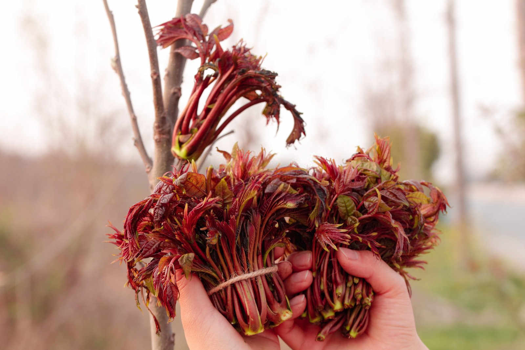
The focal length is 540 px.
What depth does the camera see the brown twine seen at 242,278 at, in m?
0.415
